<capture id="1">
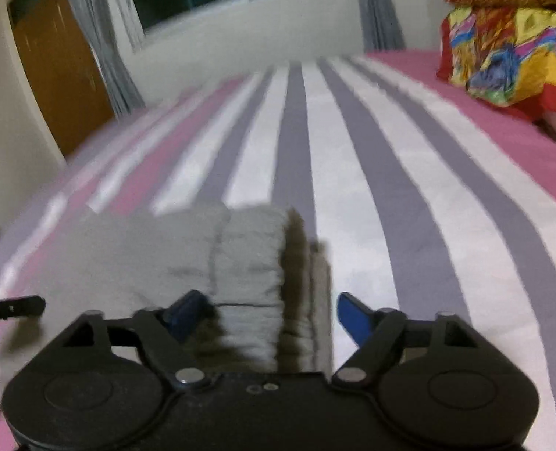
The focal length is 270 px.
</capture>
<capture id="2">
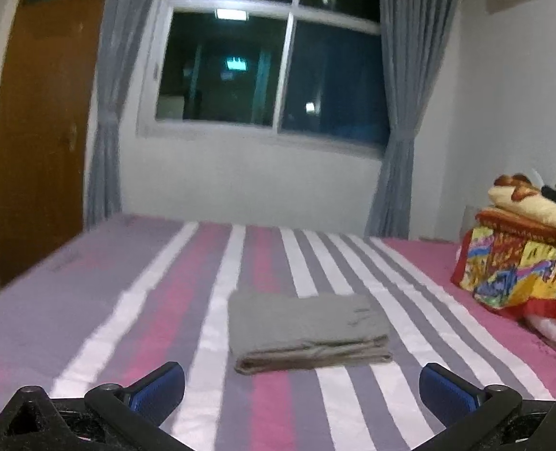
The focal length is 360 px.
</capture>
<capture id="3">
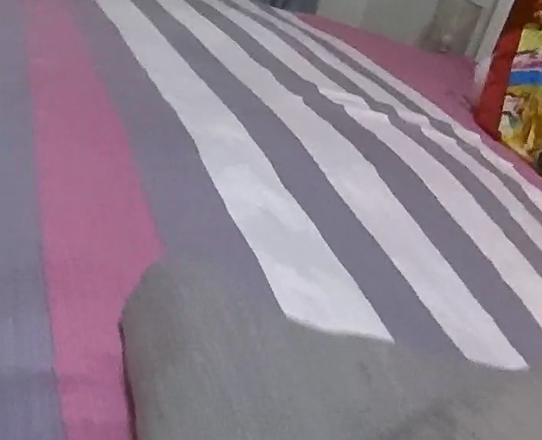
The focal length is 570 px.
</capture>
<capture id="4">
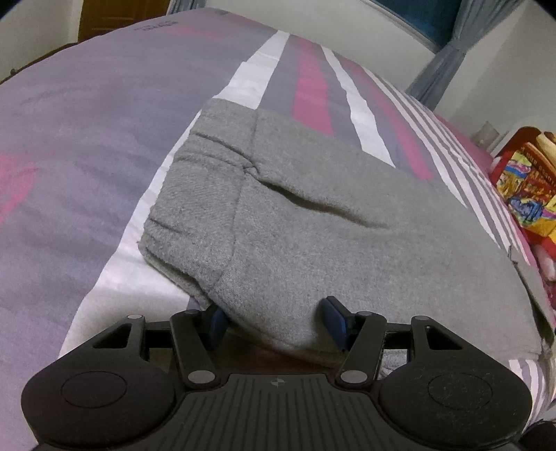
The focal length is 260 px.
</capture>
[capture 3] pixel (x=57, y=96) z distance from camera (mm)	358
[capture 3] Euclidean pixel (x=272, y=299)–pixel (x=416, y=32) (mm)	1829
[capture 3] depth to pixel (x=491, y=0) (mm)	1555
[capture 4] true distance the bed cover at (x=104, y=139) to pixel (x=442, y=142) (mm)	784
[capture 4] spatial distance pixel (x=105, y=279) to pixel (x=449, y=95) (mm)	2373
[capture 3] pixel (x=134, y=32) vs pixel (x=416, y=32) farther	pixel (x=416, y=32)
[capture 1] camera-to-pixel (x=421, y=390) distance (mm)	46
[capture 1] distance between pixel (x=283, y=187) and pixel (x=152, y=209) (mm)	167
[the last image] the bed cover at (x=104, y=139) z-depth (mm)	158
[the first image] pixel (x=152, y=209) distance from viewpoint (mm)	318
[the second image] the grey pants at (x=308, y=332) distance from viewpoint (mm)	573
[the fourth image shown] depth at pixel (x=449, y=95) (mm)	1547
